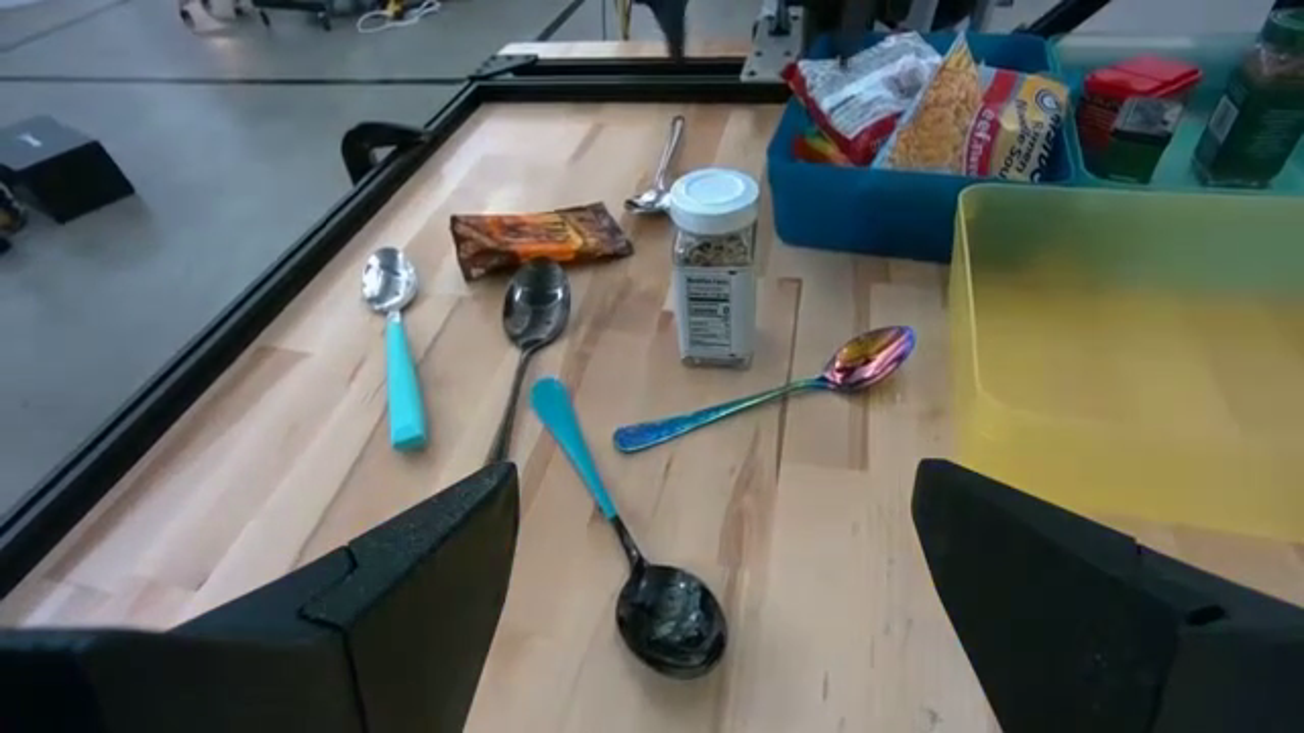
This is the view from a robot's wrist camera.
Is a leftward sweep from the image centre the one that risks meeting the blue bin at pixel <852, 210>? No.
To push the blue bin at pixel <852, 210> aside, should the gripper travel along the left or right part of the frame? Right.
